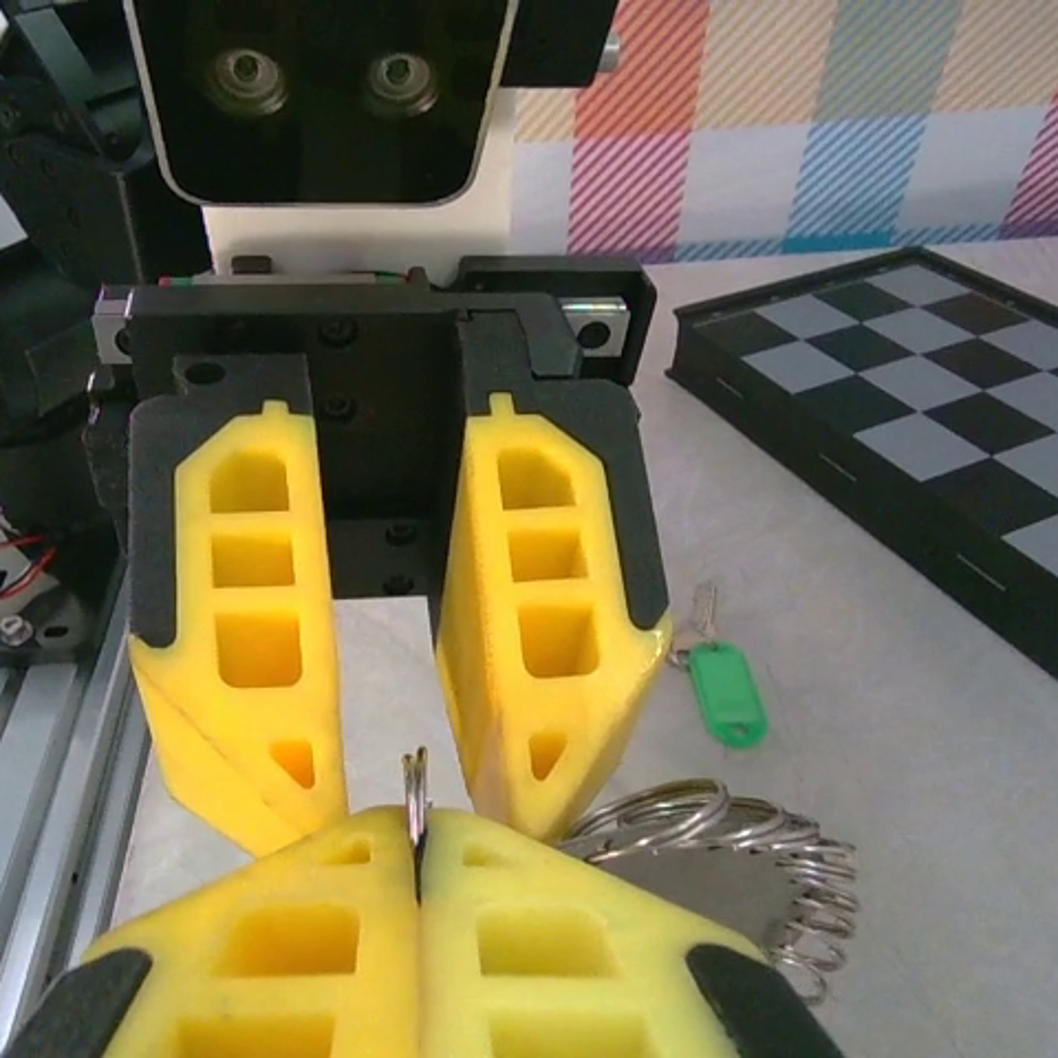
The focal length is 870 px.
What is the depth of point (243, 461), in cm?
12.2
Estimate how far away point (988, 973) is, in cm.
25.5
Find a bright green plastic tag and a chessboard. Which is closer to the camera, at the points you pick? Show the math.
Bright green plastic tag: pixel (730, 704), depth ≈ 32.9 cm
Chessboard: pixel (940, 402), depth ≈ 40.8 cm
Comparison: 32.9 < 40.8
Closer: bright green plastic tag
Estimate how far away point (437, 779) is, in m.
0.320
